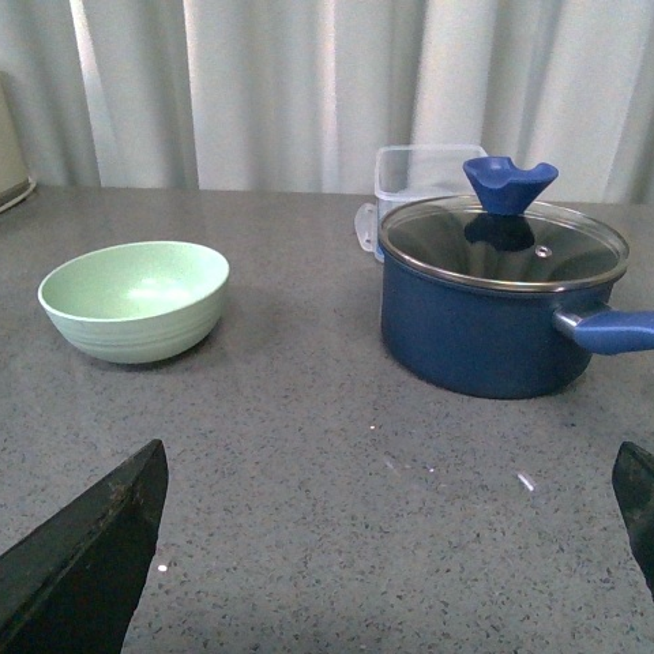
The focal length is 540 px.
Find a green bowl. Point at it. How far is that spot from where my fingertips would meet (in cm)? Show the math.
Where the fingertips would meet: at (378, 455), depth ≈ 10.0 cm
Green bowl: at (134, 303), depth ≈ 45.4 cm
Ahead = object depth − fingertip depth = 45.4 − 10.0 = 35.4 cm
Right of the fingertips ≈ -17.7 cm
Down from the fingertips ≈ -4.8 cm
Distance = √(ahead² + right² + down²) = √(35.4² + (-17.7)² + (-4.8)²) = 39.9 cm
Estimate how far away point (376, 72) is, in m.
0.678
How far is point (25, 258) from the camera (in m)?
0.575
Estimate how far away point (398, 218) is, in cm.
40.8
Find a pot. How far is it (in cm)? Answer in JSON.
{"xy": [496, 312], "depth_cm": 32.5}
